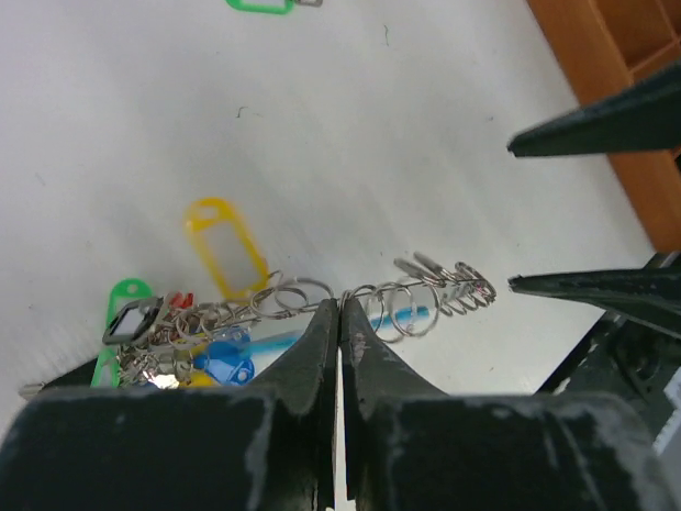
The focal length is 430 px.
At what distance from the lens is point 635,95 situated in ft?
0.422

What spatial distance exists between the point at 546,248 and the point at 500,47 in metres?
0.179

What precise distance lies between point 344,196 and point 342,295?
69 mm

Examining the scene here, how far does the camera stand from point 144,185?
257mm

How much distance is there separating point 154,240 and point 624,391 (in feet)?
1.346

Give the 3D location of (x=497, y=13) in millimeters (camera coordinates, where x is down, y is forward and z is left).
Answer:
(-212, 368, -137)

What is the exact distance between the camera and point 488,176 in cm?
35.0

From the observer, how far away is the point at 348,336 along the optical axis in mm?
106

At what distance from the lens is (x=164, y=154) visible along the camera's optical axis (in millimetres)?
262

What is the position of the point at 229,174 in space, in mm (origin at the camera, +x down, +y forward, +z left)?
(-52, 275, 71)

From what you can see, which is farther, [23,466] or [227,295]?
[227,295]

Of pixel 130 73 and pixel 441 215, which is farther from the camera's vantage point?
pixel 441 215

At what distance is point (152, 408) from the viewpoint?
0.033 metres

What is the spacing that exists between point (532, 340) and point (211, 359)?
0.833 feet

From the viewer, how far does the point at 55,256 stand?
0.777 ft

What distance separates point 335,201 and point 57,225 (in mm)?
167

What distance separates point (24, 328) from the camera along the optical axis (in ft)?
0.751

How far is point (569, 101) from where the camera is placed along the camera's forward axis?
39.2 centimetres

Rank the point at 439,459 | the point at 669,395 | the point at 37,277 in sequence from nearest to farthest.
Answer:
the point at 439,459 < the point at 37,277 < the point at 669,395

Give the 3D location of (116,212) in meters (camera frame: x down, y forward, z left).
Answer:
(-0.025, 0.250, 0.130)

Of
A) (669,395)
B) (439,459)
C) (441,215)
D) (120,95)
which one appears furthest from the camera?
(669,395)

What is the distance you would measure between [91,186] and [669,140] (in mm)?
277

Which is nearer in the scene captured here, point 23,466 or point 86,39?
point 23,466
